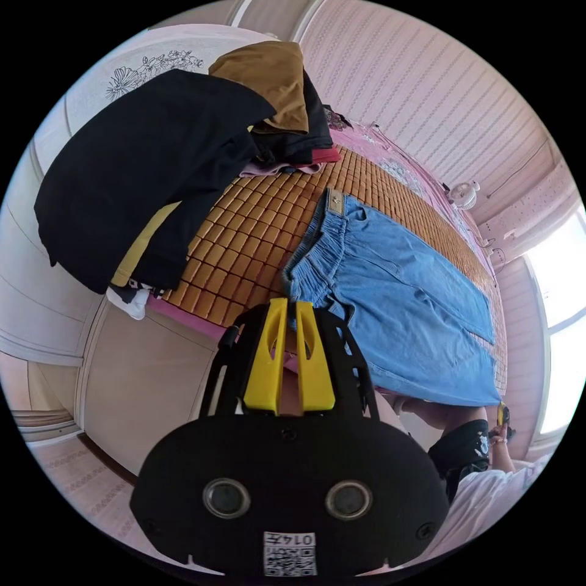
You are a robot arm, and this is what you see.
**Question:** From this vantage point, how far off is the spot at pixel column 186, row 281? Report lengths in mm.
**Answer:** 277 mm from the camera.

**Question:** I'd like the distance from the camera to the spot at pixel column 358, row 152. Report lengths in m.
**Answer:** 0.705 m or so.

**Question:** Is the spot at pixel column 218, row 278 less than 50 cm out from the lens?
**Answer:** yes

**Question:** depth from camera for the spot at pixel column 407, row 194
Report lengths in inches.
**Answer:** It's roughly 27.1 in from the lens.

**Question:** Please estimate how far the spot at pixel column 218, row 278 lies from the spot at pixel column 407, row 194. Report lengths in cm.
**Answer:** Just about 97.5 cm.

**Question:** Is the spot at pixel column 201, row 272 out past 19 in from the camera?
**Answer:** no

